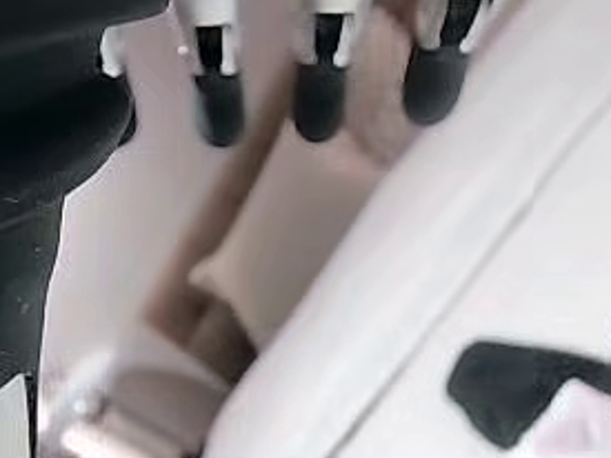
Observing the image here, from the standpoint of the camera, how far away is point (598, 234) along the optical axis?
2.141ft

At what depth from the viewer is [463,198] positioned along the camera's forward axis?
0.938m

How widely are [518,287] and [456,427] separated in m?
0.154

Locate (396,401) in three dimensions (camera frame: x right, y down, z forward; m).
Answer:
(0.102, 0.189, 0.773)

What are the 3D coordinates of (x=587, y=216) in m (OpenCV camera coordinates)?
(0.258, -0.009, 0.688)

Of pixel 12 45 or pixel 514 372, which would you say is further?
pixel 514 372

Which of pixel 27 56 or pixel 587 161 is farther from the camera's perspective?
pixel 587 161

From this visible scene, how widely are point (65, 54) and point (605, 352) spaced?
1.833 feet

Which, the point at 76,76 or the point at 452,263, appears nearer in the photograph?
the point at 76,76

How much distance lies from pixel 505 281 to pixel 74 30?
71.7 cm

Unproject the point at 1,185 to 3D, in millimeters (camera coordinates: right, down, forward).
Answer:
(-26, -4, 59)

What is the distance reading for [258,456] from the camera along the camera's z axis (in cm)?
96.7

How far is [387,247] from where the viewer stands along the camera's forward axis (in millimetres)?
1047

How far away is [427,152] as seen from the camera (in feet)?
3.797

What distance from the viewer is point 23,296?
70mm

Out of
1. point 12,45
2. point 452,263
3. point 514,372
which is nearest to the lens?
point 12,45

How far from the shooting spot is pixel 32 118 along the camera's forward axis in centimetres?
6.1

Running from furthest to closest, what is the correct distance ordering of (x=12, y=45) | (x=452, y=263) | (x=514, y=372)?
(x=452, y=263) → (x=514, y=372) → (x=12, y=45)

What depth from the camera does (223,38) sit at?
14.6 centimetres

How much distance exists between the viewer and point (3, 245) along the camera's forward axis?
6.5 centimetres

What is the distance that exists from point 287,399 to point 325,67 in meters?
0.895

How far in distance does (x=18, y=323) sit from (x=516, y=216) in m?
0.774

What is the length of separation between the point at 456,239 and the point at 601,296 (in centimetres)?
29.8
